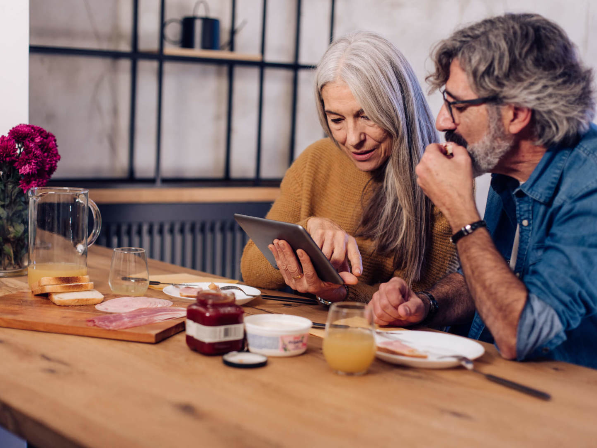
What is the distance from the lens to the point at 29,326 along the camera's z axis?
117cm

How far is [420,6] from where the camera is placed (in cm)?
403

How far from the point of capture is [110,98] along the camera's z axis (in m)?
3.42

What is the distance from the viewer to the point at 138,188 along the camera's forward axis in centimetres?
337

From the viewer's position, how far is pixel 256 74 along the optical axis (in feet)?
12.7

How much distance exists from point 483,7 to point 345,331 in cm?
350

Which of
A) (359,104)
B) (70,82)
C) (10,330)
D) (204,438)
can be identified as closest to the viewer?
(204,438)

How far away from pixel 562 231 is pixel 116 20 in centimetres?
289

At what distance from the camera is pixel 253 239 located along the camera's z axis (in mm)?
1576

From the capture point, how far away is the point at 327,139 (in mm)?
2016

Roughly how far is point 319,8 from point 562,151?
3043 mm

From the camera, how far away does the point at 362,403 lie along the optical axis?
882 millimetres

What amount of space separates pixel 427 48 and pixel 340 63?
259 cm

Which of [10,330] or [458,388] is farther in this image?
[10,330]

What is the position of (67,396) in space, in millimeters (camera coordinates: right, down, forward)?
(-320, 239, 869)

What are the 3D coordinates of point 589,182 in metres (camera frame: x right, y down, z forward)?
(0.55, -0.08, 1.20)

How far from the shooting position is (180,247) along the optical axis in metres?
3.64

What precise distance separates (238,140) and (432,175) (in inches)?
106

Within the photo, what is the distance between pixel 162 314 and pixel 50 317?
21 cm

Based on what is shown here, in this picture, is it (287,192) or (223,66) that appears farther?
(223,66)

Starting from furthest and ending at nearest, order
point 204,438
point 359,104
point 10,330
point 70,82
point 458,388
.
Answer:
point 70,82 → point 359,104 → point 10,330 → point 458,388 → point 204,438

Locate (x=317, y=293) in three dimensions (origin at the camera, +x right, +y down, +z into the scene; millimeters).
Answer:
(44, 163, 1488)

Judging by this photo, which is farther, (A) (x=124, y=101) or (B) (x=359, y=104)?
(A) (x=124, y=101)
